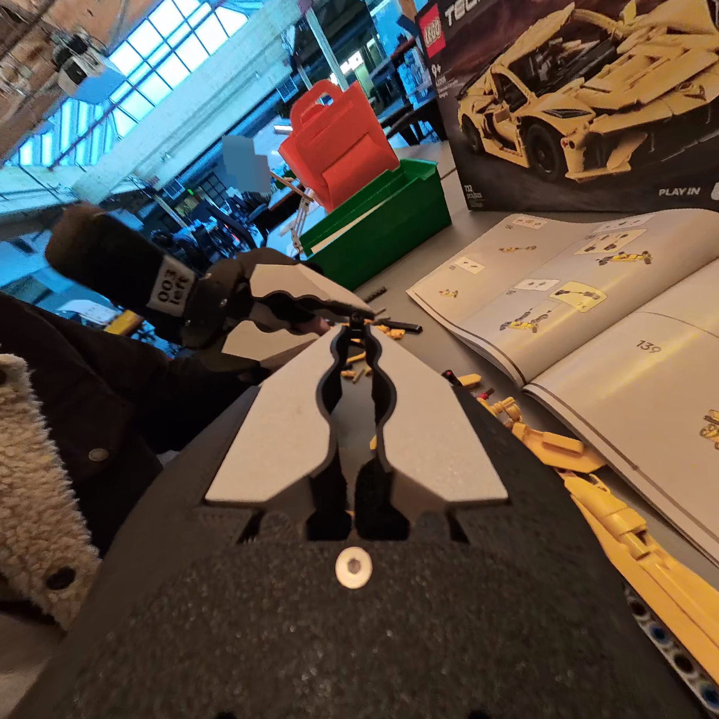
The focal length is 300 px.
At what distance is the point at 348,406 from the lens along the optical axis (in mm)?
366

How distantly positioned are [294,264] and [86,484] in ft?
0.98

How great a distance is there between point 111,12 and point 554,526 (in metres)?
5.96

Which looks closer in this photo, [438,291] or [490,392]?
[490,392]

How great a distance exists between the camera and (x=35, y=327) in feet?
1.01

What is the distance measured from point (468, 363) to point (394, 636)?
0.943 ft

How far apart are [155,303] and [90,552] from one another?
0.644 ft

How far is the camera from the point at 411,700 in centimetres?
3.7

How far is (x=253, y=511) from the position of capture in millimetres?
62

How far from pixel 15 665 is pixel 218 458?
0.32 metres

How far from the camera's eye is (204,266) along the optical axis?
156.46 inches

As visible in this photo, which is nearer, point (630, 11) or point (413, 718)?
point (413, 718)

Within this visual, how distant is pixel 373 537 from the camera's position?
0.25 metres

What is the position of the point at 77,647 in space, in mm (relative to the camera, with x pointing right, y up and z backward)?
(-42, -43, -45)

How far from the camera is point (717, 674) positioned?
98mm

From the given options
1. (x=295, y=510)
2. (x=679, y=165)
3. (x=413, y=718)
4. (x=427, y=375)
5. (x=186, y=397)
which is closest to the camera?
(x=413, y=718)

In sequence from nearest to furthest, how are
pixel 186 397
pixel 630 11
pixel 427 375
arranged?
pixel 427 375 < pixel 630 11 < pixel 186 397

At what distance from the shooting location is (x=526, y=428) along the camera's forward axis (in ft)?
0.69

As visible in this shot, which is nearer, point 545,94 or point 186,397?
point 545,94

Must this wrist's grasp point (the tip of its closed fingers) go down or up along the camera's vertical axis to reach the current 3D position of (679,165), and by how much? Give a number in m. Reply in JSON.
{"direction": "up", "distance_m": 0.153}

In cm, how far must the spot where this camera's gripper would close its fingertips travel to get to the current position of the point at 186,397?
37.4

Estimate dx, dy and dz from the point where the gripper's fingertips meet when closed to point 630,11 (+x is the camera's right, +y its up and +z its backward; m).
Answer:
(0.206, 0.248, -0.076)

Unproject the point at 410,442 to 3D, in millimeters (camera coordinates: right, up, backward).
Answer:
(13, -21, -76)

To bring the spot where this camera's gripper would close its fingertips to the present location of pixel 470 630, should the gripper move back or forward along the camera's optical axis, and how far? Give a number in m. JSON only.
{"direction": "back", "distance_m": 0.109}

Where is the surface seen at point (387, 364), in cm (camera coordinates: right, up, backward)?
(1.0, -0.2, -10.6)

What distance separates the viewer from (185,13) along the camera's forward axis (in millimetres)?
4391

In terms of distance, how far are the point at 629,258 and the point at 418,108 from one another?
0.96 m
